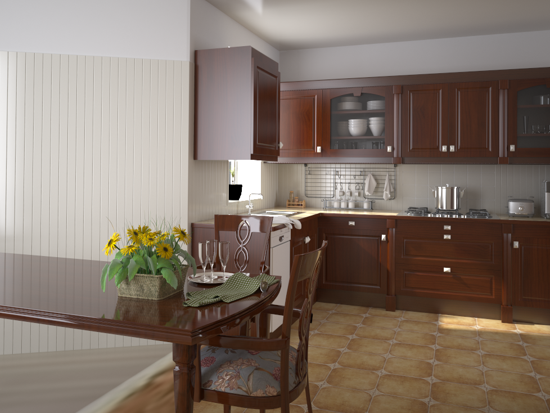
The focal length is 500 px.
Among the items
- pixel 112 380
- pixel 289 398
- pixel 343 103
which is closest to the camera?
pixel 289 398

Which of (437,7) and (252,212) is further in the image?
(252,212)

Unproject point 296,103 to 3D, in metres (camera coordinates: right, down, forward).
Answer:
(0.20, -0.97, 4.62)

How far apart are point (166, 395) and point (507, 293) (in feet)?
8.99

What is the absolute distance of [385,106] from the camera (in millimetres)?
4342

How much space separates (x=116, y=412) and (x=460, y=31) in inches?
157

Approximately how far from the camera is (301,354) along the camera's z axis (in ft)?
5.38

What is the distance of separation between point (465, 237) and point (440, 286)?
46cm

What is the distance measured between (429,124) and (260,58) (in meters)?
1.66

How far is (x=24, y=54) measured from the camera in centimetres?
316

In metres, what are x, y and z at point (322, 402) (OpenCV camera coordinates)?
(0.24, 1.00, 2.64)

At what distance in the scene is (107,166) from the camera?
3325 mm

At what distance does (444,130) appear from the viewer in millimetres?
4192

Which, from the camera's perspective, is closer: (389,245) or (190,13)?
(190,13)

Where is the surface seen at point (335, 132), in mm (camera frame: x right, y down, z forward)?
(555, -678, 4518)

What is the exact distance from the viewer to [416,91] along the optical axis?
167 inches

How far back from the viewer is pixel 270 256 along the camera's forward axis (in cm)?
338

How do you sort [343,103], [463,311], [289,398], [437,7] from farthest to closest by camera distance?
[343,103] > [463,311] > [437,7] > [289,398]

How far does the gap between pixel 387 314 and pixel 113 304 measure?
3020mm

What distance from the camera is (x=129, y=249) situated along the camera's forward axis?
1.67 meters

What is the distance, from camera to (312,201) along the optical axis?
5110 mm

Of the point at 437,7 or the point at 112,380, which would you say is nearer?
the point at 112,380

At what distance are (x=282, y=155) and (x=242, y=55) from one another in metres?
1.50
